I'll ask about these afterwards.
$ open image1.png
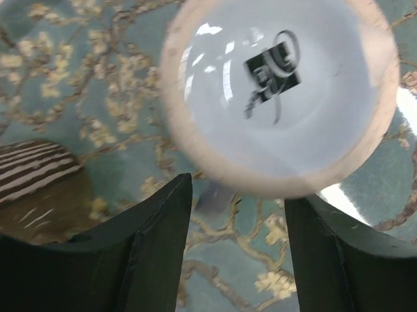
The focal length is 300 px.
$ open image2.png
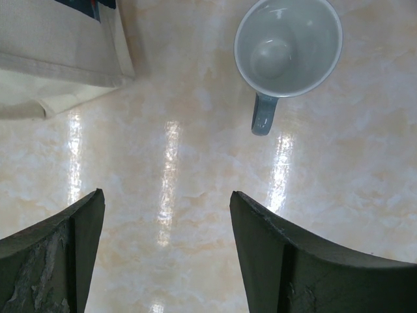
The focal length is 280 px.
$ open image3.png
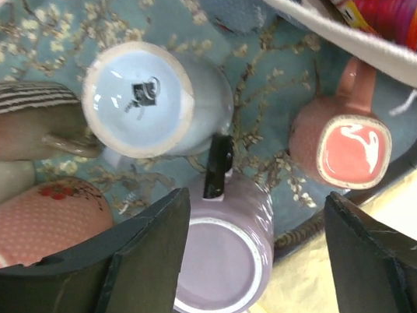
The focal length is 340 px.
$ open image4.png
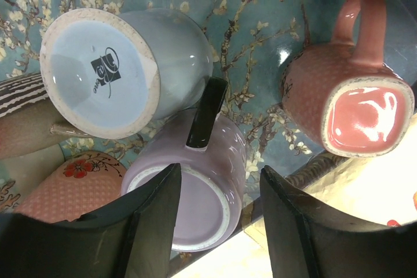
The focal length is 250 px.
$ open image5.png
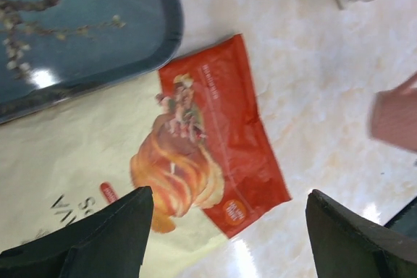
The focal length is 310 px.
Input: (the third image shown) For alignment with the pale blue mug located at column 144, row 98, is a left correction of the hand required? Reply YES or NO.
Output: YES
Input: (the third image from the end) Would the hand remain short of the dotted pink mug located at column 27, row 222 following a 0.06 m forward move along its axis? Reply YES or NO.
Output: NO
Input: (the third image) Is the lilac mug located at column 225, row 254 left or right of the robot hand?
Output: left
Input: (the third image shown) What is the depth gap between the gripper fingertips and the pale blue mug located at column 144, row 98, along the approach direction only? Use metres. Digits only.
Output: 0.072
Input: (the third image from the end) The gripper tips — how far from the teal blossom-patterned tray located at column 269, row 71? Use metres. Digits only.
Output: 0.157
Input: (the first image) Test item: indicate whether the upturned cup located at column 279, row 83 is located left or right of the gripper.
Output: right
